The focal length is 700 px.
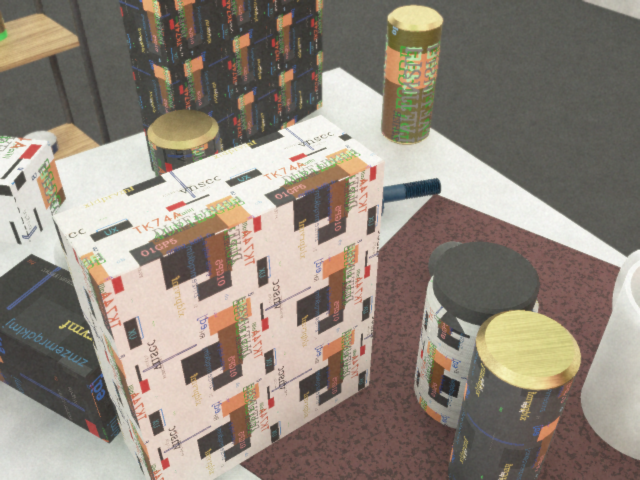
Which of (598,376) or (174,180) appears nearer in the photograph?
(174,180)

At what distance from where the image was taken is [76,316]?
1.522ft

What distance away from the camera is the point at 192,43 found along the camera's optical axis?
2.001 feet

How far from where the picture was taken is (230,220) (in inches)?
13.34

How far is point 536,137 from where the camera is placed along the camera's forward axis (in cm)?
234.2

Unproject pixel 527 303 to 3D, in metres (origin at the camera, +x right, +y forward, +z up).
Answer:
(0.120, 0.405, -0.037)

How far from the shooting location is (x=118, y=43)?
2.881 meters

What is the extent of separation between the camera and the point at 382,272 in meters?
0.595

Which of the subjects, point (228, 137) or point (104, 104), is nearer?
point (228, 137)

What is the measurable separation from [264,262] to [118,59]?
263.0cm

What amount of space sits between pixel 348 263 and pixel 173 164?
18.0 centimetres

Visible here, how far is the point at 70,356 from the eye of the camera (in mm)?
438

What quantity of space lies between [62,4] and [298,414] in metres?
3.179

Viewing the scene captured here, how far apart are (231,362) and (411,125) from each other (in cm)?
40.9

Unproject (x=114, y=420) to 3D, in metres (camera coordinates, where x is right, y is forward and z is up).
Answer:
(-0.137, 0.468, -0.120)

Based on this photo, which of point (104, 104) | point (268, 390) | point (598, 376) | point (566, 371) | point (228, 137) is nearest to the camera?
point (566, 371)

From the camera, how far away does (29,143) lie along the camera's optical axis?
63.0cm
